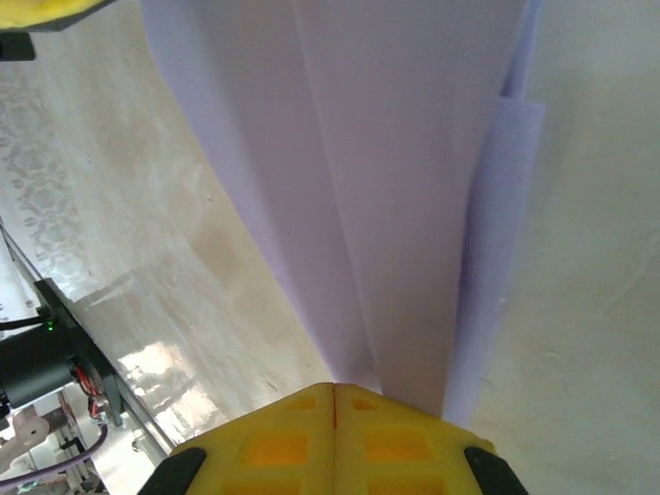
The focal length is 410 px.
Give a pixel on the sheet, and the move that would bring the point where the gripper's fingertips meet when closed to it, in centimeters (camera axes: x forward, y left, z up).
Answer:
(402, 186), offset (-2.5, -1.2, 4.6)

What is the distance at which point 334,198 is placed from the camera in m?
0.081

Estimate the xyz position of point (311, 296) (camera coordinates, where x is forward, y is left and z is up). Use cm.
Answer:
(9.8, 0.4, -1.1)

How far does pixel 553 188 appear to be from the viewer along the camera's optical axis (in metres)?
0.053

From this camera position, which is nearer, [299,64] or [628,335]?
[628,335]

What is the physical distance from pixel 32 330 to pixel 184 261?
32.9 centimetres

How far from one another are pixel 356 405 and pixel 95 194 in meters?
0.178

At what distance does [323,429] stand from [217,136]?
2.97 inches

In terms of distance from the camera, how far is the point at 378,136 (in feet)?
0.227

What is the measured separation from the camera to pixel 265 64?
0.083 m

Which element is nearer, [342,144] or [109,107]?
[342,144]

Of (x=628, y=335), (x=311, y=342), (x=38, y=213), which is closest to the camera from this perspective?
(x=628, y=335)

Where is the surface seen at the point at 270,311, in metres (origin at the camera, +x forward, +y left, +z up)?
(0.115, 0.017, -0.017)

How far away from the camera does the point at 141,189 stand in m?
0.154

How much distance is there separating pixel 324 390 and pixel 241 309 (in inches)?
2.03

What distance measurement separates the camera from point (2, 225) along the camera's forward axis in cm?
55.4

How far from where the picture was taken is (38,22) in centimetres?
6.6

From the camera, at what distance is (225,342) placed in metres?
0.146
